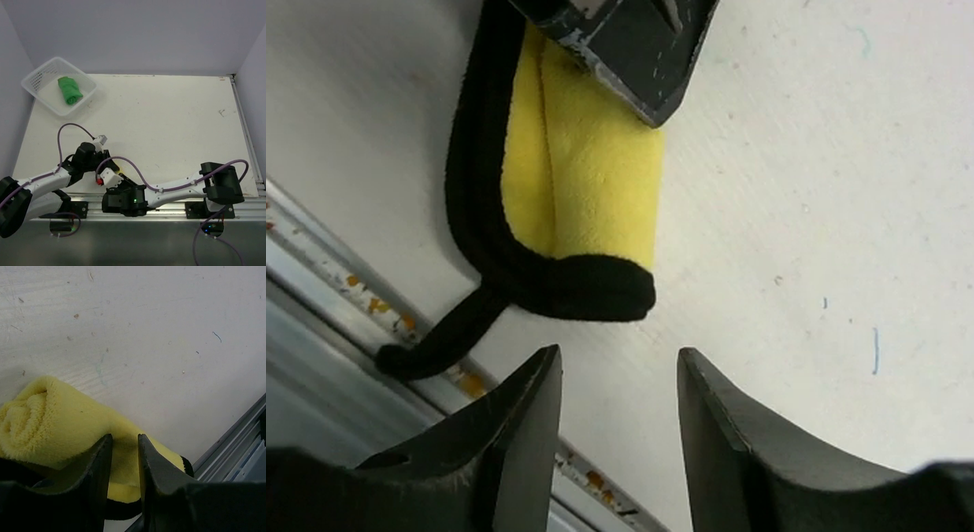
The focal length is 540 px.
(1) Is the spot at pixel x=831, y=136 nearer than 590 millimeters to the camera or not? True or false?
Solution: True.
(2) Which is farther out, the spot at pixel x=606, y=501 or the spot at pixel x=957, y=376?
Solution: spot at pixel x=957, y=376
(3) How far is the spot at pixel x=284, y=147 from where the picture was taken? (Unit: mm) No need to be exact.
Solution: 166
